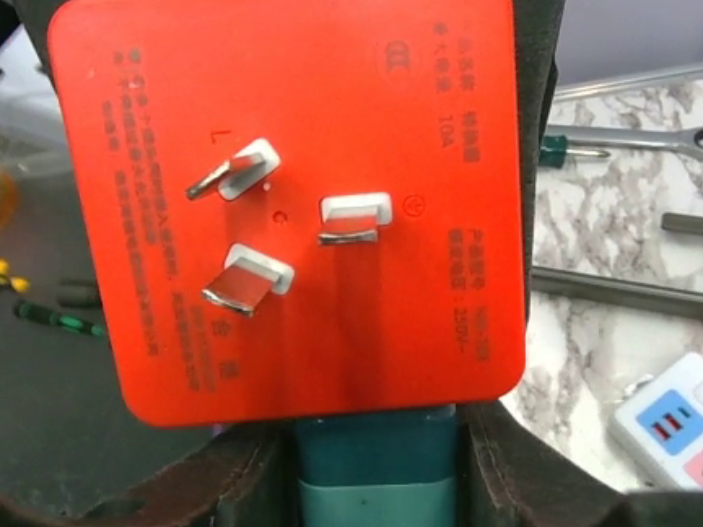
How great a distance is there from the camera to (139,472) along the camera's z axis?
0.526 meters

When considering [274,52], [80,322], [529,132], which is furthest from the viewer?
[80,322]

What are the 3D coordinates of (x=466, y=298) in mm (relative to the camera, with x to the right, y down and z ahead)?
(16, 5, 89)

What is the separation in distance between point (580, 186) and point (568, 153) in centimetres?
4.0

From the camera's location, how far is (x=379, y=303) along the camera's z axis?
0.294ft

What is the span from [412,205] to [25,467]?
58.7cm

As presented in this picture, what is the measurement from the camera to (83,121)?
8.7cm

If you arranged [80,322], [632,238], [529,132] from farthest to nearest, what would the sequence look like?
[80,322] → [632,238] → [529,132]

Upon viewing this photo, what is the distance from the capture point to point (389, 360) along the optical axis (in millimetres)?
91

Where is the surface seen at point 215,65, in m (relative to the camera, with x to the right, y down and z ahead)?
(-0.017, -0.025, 0.085)

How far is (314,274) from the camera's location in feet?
0.293

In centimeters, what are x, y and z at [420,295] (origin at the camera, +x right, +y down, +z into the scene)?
(1.0, 0.4, 8.9)

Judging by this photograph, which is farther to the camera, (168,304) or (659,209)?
(659,209)

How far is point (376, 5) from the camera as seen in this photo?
0.082m

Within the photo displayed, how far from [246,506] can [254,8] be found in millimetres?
61

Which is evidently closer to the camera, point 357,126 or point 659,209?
point 357,126

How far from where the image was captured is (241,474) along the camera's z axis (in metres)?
0.085

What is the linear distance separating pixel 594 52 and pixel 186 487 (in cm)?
66.6

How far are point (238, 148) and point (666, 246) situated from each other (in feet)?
1.619

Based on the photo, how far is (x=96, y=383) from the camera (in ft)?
1.938

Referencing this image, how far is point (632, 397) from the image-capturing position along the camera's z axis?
1.347 feet

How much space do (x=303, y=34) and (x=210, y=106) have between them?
0.59 inches

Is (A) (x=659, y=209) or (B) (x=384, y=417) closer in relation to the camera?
(B) (x=384, y=417)
